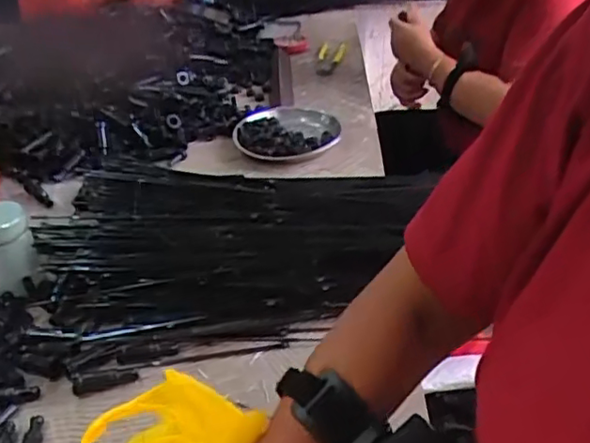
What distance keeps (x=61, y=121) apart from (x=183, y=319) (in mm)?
570

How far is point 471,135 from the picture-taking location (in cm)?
149.6

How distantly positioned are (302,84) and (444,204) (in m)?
1.069

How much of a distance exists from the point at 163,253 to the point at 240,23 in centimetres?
123.2

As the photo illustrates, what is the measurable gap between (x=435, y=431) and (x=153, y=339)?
386 millimetres

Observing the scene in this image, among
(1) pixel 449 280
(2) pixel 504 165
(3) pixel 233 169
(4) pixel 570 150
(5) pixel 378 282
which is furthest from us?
(3) pixel 233 169

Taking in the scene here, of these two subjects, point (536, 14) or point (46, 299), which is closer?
point (46, 299)

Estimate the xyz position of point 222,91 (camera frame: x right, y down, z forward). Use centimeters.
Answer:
(-16.4, -29.3, 136.4)

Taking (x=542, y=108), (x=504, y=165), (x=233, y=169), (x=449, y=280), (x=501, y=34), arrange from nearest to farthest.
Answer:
(x=542, y=108)
(x=504, y=165)
(x=449, y=280)
(x=233, y=169)
(x=501, y=34)

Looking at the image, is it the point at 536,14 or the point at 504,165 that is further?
the point at 536,14

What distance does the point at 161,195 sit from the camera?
0.800 metres

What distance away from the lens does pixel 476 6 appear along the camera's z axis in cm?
126.0

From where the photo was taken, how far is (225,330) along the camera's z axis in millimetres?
697

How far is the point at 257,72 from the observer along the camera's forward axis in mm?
1446

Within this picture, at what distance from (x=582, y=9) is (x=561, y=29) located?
1.2 cm

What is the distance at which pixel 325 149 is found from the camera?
1.068 metres

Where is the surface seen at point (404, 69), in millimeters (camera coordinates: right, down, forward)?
(232, -321, 1282)

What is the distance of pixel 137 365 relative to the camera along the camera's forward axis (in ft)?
2.168

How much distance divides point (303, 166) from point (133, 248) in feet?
1.267

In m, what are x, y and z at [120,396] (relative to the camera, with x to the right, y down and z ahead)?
(-0.185, 0.186, 0.642)

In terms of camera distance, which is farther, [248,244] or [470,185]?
[248,244]

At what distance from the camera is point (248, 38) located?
5.557 feet

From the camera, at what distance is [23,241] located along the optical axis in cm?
72.7
